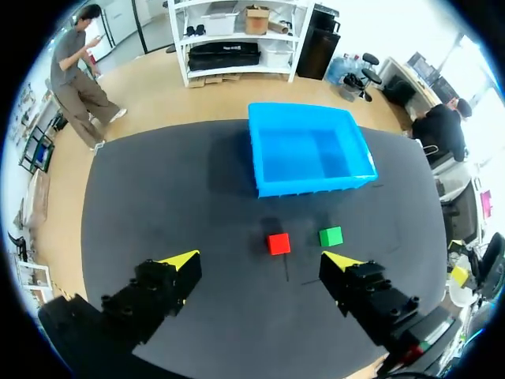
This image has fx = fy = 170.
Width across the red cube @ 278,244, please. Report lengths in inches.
1.4 inches.
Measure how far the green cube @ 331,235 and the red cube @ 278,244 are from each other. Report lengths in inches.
3.6 inches.
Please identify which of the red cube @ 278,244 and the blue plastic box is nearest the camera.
The red cube.
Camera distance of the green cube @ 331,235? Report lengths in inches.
10.0 inches.
